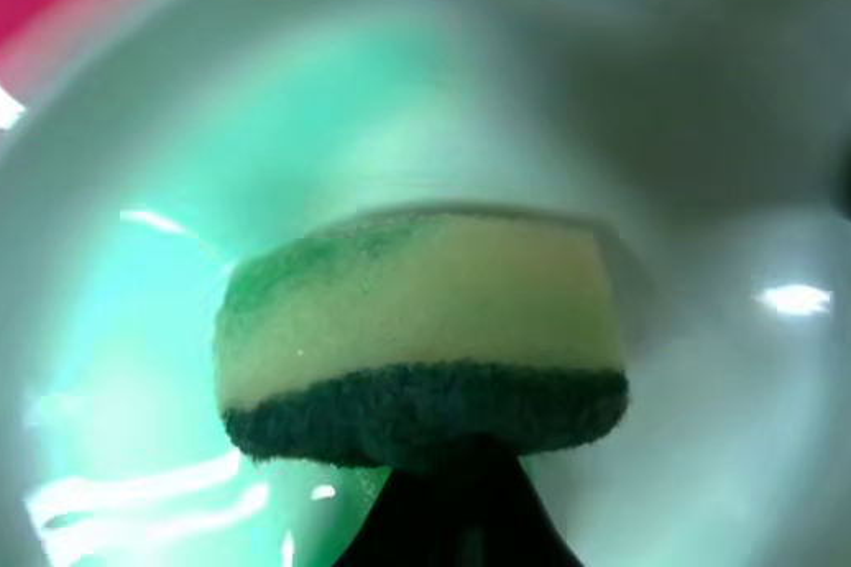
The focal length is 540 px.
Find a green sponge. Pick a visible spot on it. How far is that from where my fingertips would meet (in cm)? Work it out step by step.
Where the fingertips would meet: at (458, 461), depth: about 9.5 cm
Green sponge: at (419, 331), depth: about 7.7 cm
Ahead = object depth - fingertip depth = 7.7 - 9.5 = -1.8 cm
Right of the fingertips: about -0.5 cm
Down from the fingertips: about -2.5 cm
Straight-line distance = sqrt(ahead^2 + right^2 + down^2) = sqrt((-1.8)^2 + (-0.5)^2 + (-2.5)^2) = 3.1 cm
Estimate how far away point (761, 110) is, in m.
0.085
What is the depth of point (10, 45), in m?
0.063
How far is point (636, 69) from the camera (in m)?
0.080
